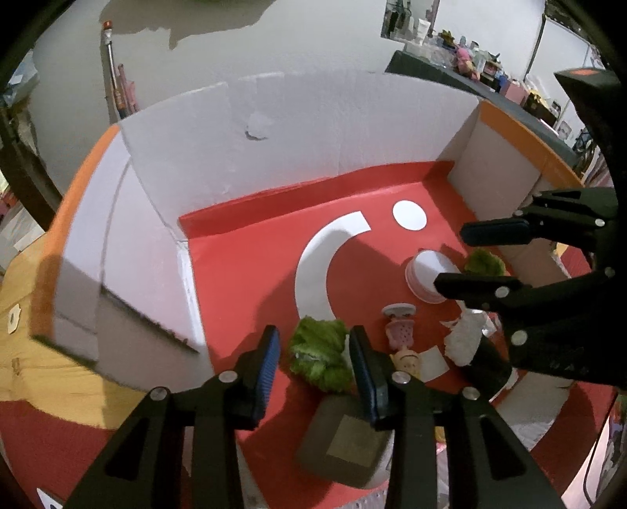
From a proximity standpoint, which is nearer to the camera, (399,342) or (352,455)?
(352,455)

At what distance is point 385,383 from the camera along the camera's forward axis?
0.07 m

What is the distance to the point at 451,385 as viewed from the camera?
11.4 centimetres

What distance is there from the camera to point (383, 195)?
0.19m

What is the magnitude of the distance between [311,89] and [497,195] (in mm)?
177

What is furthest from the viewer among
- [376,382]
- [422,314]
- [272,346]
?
[422,314]

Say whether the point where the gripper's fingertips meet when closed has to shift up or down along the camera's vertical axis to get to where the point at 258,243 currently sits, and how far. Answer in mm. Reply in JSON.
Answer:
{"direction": "up", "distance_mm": 50}

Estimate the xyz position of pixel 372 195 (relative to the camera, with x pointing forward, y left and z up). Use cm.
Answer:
(18.8, -5.0, 5.8)

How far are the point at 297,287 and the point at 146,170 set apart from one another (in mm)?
113

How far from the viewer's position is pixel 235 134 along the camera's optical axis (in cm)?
11.5

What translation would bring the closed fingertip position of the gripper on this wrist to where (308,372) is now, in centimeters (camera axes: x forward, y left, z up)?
(-2.4, 0.1, -1.6)

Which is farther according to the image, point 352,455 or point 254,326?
point 254,326

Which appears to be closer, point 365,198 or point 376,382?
point 376,382

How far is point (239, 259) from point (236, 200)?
0.128ft

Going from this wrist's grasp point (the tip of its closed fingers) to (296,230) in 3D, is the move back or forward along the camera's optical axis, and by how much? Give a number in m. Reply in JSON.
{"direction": "forward", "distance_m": 0.037}

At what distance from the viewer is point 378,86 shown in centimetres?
11.5

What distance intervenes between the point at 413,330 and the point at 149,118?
187mm

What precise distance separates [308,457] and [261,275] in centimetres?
10.7

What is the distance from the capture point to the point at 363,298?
5.74 inches

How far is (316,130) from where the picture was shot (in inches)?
5.32

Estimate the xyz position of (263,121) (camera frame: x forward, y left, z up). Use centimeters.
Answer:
(11.7, 2.7, 8.1)

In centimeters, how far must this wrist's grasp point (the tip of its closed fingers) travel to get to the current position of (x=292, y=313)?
1.5

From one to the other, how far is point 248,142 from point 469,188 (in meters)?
0.20

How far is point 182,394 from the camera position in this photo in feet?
0.22

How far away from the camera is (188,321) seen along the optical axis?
0.12 metres

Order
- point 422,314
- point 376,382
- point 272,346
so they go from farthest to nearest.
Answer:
1. point 422,314
2. point 272,346
3. point 376,382

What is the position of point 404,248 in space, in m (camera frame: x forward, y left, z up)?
(0.166, -0.068, 0.013)
